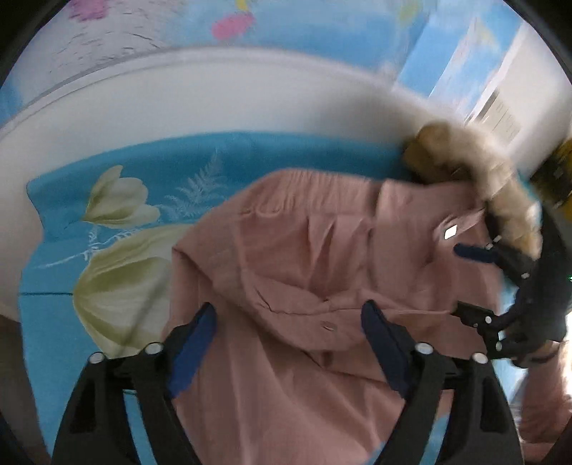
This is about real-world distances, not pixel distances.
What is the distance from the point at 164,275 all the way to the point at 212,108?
180 millimetres

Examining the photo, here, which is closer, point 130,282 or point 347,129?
point 130,282

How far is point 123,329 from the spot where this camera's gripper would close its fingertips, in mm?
156

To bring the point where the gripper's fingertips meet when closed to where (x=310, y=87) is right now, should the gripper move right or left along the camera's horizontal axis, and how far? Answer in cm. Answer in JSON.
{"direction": "right", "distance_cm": 2.8}

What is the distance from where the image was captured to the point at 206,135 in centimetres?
21.9

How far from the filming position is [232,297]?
0.141 metres

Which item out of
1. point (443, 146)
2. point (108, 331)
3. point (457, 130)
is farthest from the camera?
point (443, 146)

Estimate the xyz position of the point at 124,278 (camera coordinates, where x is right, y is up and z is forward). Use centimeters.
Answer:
(-15.8, -3.4, 16.8)

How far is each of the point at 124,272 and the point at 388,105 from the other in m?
0.376

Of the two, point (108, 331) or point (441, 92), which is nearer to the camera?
point (108, 331)

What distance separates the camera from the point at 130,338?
0.478ft

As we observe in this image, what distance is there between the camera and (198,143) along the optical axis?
0.721 ft

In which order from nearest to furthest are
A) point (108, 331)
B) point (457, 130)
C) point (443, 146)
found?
point (108, 331) < point (457, 130) < point (443, 146)

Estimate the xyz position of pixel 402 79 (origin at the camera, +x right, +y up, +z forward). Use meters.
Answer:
(0.151, 0.213, 0.193)

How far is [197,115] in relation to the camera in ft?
0.642

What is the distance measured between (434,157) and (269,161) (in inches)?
10.37

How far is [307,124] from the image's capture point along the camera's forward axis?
0.808ft

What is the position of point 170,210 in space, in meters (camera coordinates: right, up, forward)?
(-0.145, 0.042, 0.244)

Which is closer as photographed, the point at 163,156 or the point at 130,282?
the point at 130,282

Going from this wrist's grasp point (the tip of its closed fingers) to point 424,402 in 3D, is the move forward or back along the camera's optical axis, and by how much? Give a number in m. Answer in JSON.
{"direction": "back", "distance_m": 0.088}

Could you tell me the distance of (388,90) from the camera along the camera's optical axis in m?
0.209

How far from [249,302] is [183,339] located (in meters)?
0.067

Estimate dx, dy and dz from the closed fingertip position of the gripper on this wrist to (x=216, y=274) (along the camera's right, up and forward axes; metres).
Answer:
(-0.048, 0.014, 0.013)

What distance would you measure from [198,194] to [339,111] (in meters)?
0.210

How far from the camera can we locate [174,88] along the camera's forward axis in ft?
0.512

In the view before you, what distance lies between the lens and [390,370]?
6.9 cm

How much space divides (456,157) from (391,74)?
15.0cm
